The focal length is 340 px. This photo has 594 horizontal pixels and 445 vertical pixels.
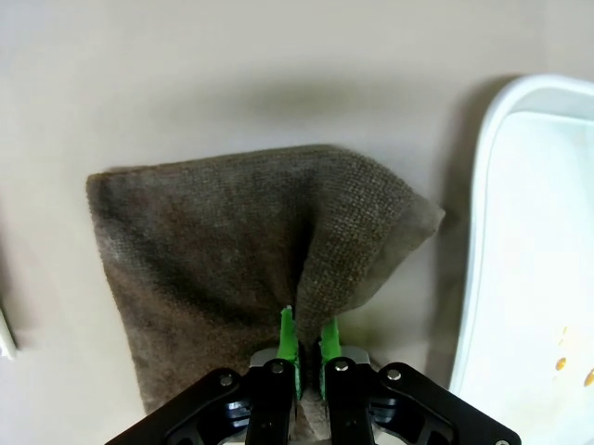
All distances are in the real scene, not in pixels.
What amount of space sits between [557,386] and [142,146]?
0.312m

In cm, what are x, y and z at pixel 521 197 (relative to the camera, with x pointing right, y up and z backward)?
(11.4, 1.6, -14.7)

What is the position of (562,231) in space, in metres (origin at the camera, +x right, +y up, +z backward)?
(0.151, -0.001, -0.152)

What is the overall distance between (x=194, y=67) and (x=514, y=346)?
23.1 cm

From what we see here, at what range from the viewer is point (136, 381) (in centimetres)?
17.6

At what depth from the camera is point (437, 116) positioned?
14.0 centimetres

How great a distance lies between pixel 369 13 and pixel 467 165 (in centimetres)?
8.4

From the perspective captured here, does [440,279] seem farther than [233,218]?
Yes

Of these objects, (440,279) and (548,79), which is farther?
(440,279)

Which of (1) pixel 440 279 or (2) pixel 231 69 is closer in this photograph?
(2) pixel 231 69

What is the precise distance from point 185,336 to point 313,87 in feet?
0.422

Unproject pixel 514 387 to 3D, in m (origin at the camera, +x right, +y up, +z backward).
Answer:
(0.145, -0.106, -0.177)

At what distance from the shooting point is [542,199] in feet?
0.483

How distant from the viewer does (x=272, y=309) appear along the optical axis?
0.486 ft

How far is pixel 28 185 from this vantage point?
147 millimetres

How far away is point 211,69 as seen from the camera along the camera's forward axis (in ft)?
0.444

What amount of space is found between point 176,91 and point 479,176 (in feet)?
0.438

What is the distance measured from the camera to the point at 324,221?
0.125 meters

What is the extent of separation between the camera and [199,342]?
0.499 feet

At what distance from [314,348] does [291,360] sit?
0.020 metres

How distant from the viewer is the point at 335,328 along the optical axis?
125 mm
